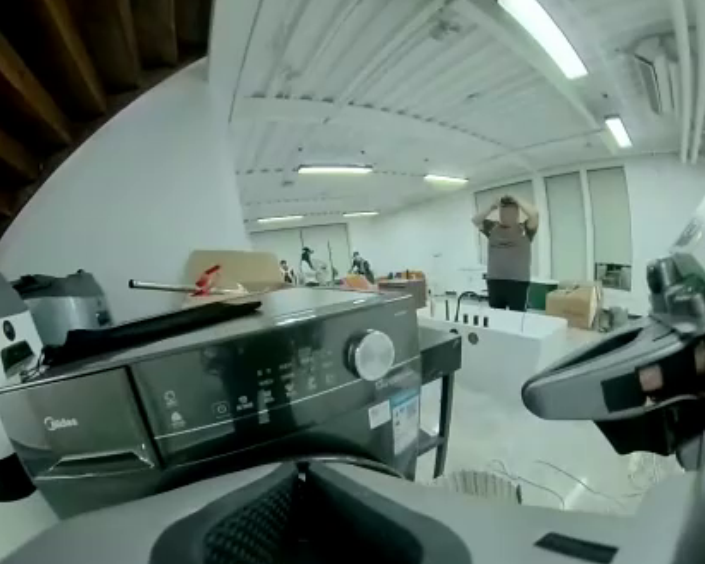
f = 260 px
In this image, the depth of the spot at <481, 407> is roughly 202.4 cm.
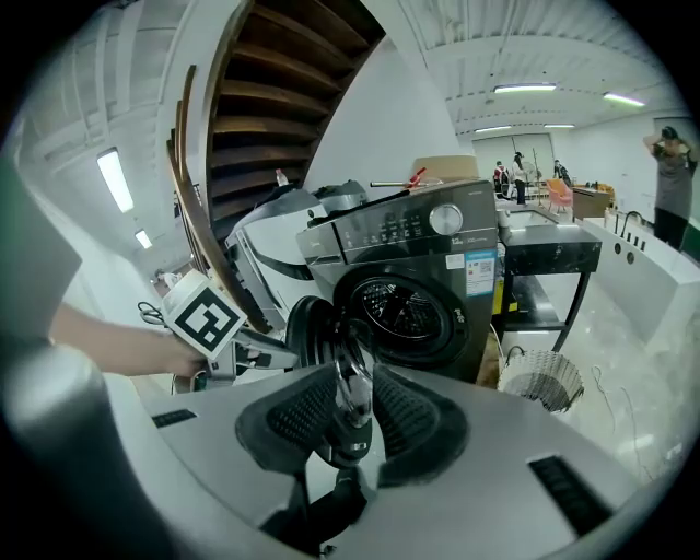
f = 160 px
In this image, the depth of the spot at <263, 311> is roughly 127.7 cm.
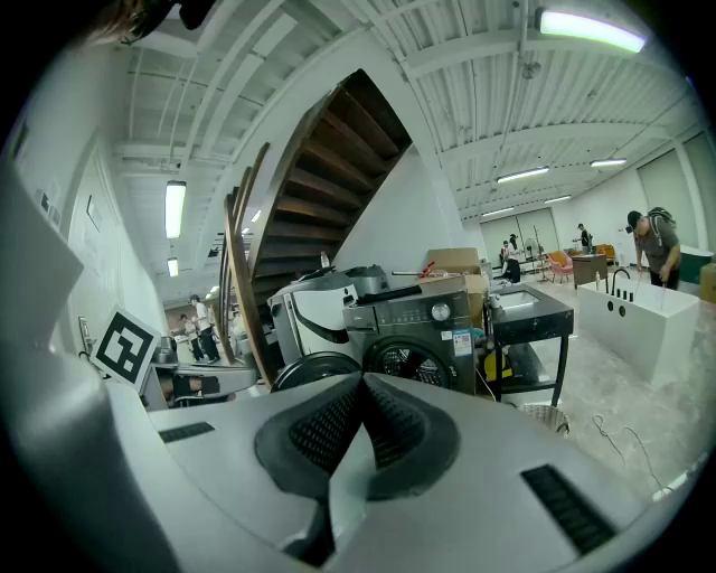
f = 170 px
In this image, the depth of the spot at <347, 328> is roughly 93.5 cm.
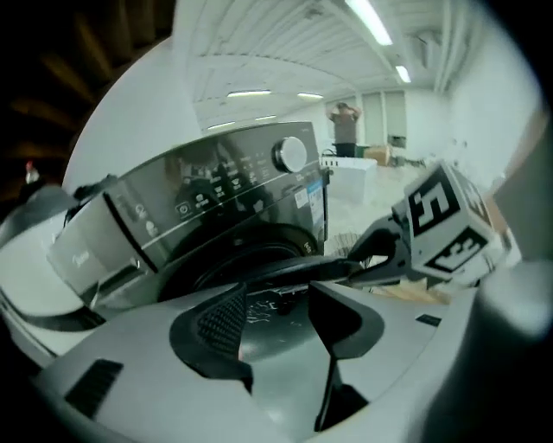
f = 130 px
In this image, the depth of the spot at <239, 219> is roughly 20.8 cm.
